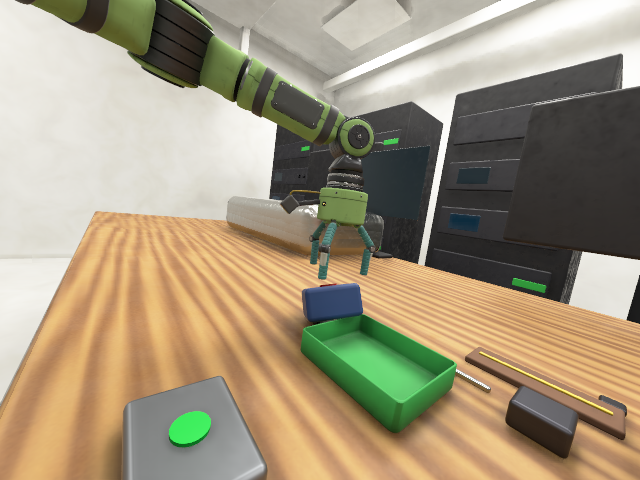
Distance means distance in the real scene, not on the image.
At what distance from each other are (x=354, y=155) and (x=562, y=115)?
83.2cm

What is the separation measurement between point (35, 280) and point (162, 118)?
7.679 feet

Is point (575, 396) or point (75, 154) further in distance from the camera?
point (75, 154)

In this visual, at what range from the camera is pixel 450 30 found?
2.846 m

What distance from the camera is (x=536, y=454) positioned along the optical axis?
238 millimetres

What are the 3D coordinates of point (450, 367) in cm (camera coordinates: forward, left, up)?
(30.2, -15.7, -15.3)

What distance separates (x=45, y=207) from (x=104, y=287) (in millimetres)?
3639

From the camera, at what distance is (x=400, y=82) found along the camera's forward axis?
3.954 metres

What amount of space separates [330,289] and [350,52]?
4.951 metres

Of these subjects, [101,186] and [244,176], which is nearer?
[101,186]

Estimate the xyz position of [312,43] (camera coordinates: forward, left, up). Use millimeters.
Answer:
(4061, 121, 3170)

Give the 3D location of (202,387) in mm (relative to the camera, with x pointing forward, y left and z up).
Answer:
(231, 108, -136)

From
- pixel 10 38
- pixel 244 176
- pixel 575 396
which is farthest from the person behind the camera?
pixel 244 176

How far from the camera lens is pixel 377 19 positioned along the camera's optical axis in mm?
3280

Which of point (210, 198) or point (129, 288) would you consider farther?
point (210, 198)

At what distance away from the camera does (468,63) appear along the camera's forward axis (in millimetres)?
3203

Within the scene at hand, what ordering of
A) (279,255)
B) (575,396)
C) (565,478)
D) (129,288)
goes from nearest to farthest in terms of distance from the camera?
(565,478) < (575,396) < (129,288) < (279,255)

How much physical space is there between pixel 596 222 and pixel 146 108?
14.144 feet

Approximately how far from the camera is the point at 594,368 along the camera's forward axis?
1.379 feet

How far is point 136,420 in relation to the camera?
0.190 metres

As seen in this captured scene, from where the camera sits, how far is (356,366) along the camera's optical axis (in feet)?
1.093

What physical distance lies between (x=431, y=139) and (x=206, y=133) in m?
3.182

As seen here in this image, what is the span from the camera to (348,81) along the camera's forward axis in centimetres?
411.4
